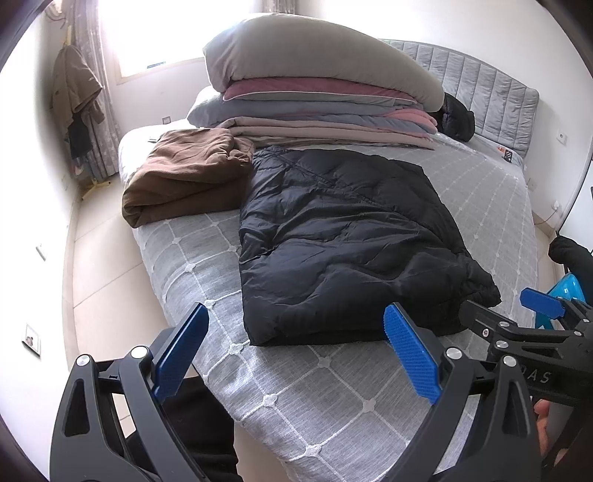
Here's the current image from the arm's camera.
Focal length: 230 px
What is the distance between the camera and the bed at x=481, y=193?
around 19 in
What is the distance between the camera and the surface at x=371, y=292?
around 6 in
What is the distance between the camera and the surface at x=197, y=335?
around 4 in
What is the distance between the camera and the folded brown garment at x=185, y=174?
around 10 in
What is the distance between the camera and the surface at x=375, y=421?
around 7 in
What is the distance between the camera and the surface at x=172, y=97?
around 57 in
